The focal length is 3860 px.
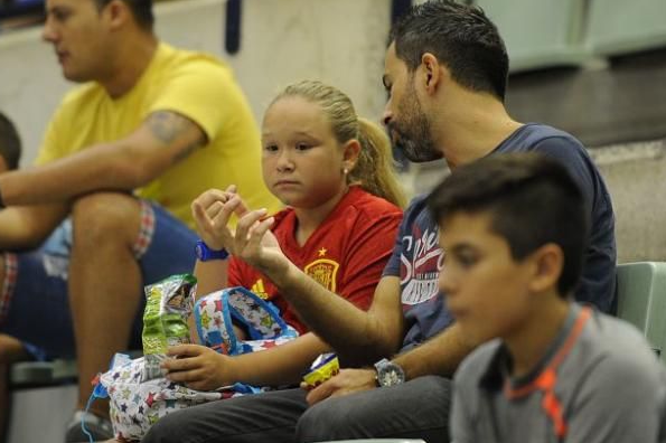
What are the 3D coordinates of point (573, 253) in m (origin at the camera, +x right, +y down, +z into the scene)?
(0.29, 0.04, 4.63)

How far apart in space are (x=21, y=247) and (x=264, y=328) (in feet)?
7.31

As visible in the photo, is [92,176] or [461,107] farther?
[92,176]

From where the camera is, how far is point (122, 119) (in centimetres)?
950

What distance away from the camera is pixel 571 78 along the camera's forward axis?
37.2ft

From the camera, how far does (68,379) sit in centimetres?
933

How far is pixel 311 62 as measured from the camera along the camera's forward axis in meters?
10.6

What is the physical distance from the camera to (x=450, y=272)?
4631mm

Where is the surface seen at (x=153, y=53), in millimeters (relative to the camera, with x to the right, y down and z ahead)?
(-445, -419, 9579)

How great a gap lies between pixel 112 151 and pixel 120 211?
7.5 inches

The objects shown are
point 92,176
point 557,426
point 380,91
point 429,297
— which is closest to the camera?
point 557,426

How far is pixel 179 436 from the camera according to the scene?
21.8 feet

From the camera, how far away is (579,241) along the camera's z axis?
464 cm

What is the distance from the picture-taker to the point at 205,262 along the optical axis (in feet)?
24.4

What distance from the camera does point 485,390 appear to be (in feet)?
15.6

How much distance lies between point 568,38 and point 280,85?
5.63 feet

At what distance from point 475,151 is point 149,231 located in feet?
7.13

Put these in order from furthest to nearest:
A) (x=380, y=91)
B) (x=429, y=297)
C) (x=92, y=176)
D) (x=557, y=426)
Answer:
1. (x=380, y=91)
2. (x=92, y=176)
3. (x=429, y=297)
4. (x=557, y=426)

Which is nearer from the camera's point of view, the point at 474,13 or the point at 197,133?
the point at 474,13

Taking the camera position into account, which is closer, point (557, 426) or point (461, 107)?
point (557, 426)

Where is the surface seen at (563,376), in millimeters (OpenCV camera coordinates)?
(269, 181, 4501)

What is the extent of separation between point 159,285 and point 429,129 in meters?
0.75

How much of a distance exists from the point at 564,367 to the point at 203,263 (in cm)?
298
